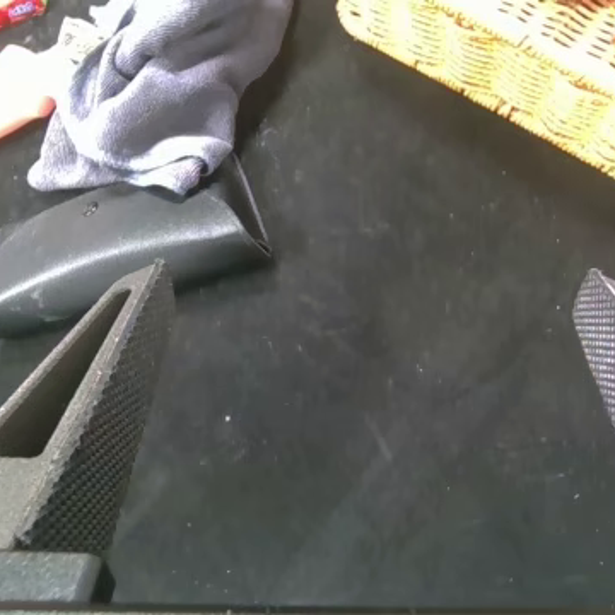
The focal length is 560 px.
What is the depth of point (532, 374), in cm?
27.7
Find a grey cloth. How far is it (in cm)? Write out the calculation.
Location: (140, 127)
Edges: (82, 63), (233, 121)
Span in the image = √((233 − 82)² + (121 − 63)²) = 162 px
Real span ≈ 9.1 cm
Depth = focal length × real span ÷ span in the image = 560 × 9.1 ÷ 162 = 31.5 cm
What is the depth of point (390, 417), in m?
0.285
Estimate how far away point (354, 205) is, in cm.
31.4
